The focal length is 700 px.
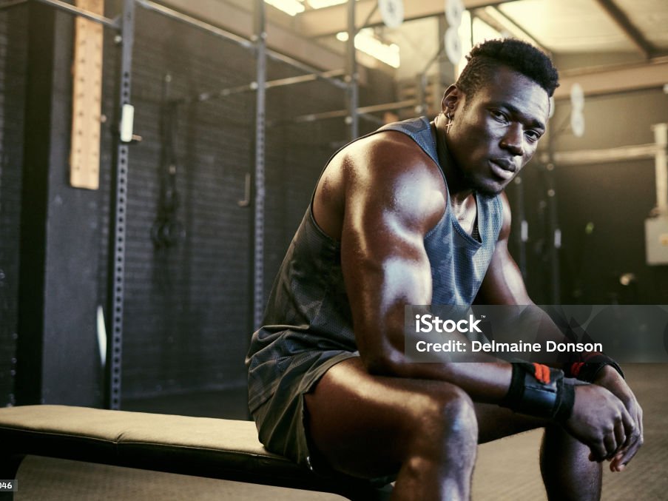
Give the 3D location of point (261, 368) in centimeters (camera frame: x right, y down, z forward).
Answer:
(-14, 23, 138)

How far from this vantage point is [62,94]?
429 centimetres

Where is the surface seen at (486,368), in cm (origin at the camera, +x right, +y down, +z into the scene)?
(25, 19, 115)

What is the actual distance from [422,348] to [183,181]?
473 cm

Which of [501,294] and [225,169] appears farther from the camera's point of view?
[225,169]

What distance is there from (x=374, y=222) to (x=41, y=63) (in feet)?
12.6

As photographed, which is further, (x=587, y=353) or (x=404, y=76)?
(x=404, y=76)

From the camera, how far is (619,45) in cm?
935

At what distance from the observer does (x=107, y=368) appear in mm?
3333

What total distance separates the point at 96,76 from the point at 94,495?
276 cm

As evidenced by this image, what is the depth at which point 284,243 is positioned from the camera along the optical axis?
269 inches

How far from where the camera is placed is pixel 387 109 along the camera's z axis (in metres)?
7.73

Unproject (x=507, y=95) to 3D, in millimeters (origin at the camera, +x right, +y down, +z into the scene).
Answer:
(342, -304, 1382)

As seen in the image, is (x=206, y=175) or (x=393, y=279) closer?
(x=393, y=279)

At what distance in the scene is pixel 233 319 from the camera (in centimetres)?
612

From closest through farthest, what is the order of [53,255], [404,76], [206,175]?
[53,255]
[206,175]
[404,76]

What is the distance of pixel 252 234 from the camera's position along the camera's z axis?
4142 mm

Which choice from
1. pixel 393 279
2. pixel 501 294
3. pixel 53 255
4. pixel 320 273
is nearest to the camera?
pixel 393 279

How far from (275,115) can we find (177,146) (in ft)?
4.59

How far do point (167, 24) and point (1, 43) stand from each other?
1538mm

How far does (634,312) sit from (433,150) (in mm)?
9326

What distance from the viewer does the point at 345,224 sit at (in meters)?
1.24

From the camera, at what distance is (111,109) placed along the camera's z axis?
513 centimetres
